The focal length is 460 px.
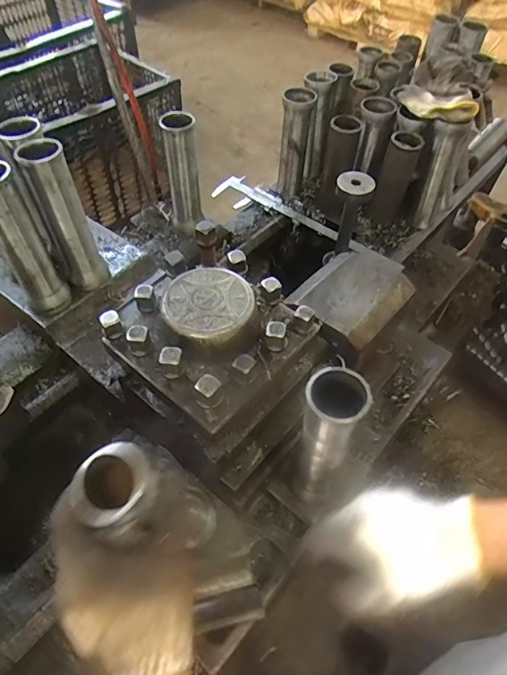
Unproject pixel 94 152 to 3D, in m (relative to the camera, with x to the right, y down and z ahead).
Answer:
(-0.564, -0.658, 1.621)

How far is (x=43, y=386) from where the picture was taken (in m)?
0.638

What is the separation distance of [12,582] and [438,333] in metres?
0.941

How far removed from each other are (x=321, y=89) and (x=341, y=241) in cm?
26.7

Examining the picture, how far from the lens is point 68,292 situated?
2.011 feet

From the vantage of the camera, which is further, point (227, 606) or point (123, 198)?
point (123, 198)

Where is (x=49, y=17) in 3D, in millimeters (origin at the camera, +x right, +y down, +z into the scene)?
(-998, -1568, 2233)

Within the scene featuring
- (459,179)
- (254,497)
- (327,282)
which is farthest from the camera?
(459,179)

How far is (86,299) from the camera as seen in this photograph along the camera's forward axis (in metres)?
0.617

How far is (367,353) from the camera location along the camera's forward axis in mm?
642

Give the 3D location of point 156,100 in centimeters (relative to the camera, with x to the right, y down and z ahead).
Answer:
(-35.8, -87.6, 168.7)

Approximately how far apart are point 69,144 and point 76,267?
1.180 metres

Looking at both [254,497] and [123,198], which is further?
[123,198]

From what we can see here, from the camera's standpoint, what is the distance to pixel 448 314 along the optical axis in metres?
1.071

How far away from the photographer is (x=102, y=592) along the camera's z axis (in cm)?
30.5

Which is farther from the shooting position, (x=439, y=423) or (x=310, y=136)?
(x=439, y=423)

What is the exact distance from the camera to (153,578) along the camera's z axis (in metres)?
0.319

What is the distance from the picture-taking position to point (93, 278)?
62.7 centimetres

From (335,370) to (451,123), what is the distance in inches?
20.85

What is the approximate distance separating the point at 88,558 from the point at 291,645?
108.6cm

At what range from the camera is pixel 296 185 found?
86.1 cm

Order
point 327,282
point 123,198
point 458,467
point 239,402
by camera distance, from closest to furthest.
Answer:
point 239,402, point 327,282, point 458,467, point 123,198

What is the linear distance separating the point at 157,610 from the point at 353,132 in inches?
27.84
